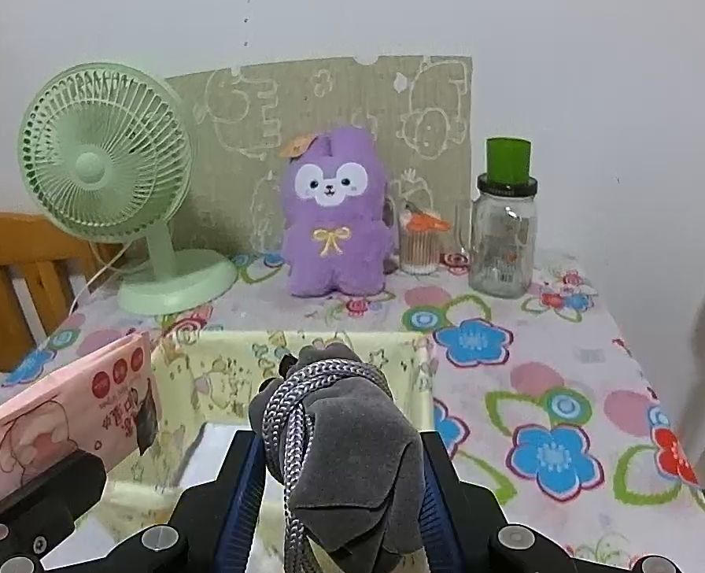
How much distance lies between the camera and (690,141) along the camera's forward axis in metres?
0.587

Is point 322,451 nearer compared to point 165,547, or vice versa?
point 165,547

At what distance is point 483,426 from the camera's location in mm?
386

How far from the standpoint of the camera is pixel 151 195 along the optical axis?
497 mm

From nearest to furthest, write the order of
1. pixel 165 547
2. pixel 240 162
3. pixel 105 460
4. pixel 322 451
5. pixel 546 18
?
pixel 165 547, pixel 322 451, pixel 105 460, pixel 546 18, pixel 240 162

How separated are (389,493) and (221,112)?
66.4cm

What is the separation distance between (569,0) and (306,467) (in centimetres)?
68.6

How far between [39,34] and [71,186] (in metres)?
0.390

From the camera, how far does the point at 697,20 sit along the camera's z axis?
0.501 meters

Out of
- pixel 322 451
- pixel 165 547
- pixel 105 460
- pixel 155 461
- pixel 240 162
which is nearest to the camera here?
pixel 165 547

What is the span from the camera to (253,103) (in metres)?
0.646

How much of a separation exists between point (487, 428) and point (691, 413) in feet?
2.412

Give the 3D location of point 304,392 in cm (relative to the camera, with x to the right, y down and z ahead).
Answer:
(-1.2, 2.5, 11.4)

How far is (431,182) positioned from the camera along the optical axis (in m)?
0.674

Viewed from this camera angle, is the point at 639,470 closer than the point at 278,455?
No

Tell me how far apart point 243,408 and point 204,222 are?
17.23 inches

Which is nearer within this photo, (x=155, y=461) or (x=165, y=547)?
(x=165, y=547)

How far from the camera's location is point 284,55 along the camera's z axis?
61.2cm

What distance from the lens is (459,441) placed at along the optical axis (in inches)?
14.68

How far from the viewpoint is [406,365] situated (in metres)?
0.343

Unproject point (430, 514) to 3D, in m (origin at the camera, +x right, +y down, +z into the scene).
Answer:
(0.016, 0.046, 0.090)

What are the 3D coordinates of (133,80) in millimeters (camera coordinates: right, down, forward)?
(-224, -219, 436)

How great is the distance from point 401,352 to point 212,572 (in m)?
0.279
